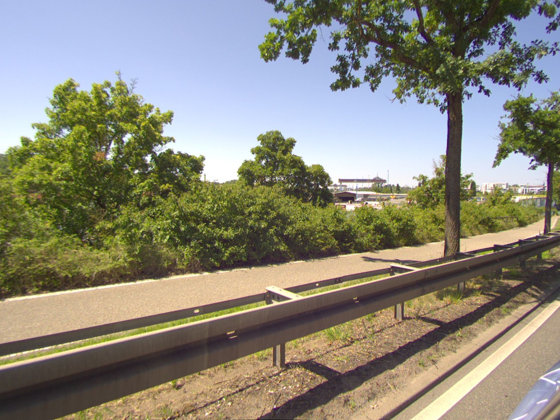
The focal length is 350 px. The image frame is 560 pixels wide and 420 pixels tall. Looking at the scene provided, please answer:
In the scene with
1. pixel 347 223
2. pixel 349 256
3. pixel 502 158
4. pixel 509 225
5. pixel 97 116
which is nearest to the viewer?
pixel 97 116

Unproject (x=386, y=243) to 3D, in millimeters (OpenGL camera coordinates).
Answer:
(3418, -1037, -11214)

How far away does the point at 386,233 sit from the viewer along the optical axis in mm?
11344

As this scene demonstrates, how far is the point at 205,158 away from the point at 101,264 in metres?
5.17

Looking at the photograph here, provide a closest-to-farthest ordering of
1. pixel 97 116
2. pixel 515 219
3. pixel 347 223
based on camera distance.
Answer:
1. pixel 97 116
2. pixel 347 223
3. pixel 515 219

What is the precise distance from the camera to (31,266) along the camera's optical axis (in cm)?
474

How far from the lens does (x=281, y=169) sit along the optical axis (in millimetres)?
15648

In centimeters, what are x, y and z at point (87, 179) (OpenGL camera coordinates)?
(-399, 61, -712)

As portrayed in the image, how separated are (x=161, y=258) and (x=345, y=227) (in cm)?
522

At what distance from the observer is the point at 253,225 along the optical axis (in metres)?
7.31

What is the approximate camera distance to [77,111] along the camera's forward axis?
7.38 metres

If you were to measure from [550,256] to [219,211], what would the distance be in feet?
30.7

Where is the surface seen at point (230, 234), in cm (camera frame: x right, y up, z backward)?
(-98, -48, -692)

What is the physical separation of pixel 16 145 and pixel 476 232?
18476 millimetres

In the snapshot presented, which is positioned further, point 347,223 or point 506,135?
point 506,135

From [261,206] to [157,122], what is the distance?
10.2 feet

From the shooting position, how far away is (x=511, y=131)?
15.6 meters

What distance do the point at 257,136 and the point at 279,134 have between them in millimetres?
1182

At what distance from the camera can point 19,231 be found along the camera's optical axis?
5.62m

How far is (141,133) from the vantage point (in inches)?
301

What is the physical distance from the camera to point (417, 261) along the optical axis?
8519 mm

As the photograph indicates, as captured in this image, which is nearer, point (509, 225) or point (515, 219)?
point (509, 225)

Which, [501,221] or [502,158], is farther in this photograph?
[501,221]
